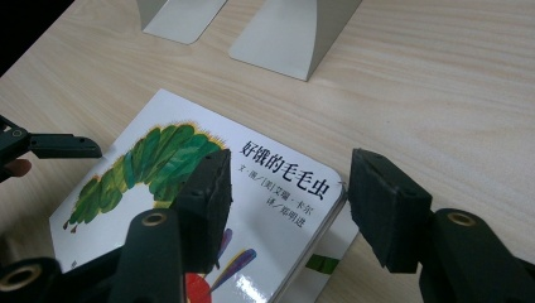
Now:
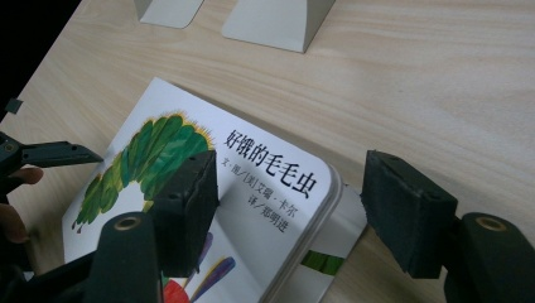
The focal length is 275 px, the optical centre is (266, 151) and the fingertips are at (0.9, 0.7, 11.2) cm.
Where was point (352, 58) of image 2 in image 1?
[348, 91]
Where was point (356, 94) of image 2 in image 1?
[351, 120]
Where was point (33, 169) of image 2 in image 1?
[23, 162]
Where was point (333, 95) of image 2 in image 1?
[332, 120]
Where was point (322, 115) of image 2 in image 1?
[322, 136]
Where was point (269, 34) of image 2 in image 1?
[275, 61]
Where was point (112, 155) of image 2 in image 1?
[114, 157]
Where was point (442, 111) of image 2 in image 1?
[420, 141]
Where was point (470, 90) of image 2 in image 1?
[440, 126]
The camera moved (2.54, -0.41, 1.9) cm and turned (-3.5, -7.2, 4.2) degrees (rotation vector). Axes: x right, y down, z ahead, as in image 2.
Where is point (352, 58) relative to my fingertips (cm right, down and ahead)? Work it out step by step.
Same point in image 1: (348, 91)
Lens distortion: small
Without the rotation = (348, 91) rotated by (3.5, 7.2, -4.2) degrees = (383, 62)
Disparity in x = 383 - 352 = 31 px
Pixels from centre = 383 - 266 = 117 px
Depth = (focal length · move right - pixels from centre · move ahead) / disparity = (275 · 2.54 - 117 · 1.9) / 31 = (698.5 - 222.3) / 31 = 476.2 / 31 = 15.4 cm
Right of the camera = (x - centre x) · depth / focal length = (352 - 266) · 15.4 / 275 = 4.8 cm
Down from the camera = (y - centre y) · depth / focal length = (58 - 151) · 15.4 / 275 = -5.2 cm
From the fingertips = (right, down, depth) - fingertips = (4.8, -5.2, 15.4) - (0.9, 0.7, 11.2) = (3.9, -5.9, 4.2) cm
Between the fingers? no
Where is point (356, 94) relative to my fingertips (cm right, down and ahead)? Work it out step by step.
Same point in image 1: (351, 120)
Lens distortion: small
Without the rotation = (351, 120) rotated by (3.5, 7.2, -4.2) degrees = (388, 93)
Disparity in x = 388 - 356 = 32 px
Pixels from centre = 388 - 266 = 122 px
Depth = (focal length · move right - pixels from centre · move ahead) / disparity = (275 · 2.54 - 122 · 1.9) / 32 = (698.5 - 231.8) / 32 = 466.7 / 32 = 14.6 cm
Right of the camera = (x - centre x) · depth / focal length = (356 - 266) · 14.6 / 275 = 4.8 cm
Down from the camera = (y - centre y) · depth / focal length = (94 - 151) · 14.6 / 275 = -3.0 cm
From the fingertips = (right, down, depth) - fingertips = (4.8, -3.0, 14.6) - (0.9, 0.7, 11.2) = (3.9, -3.7, 3.4) cm
Between the fingers? no
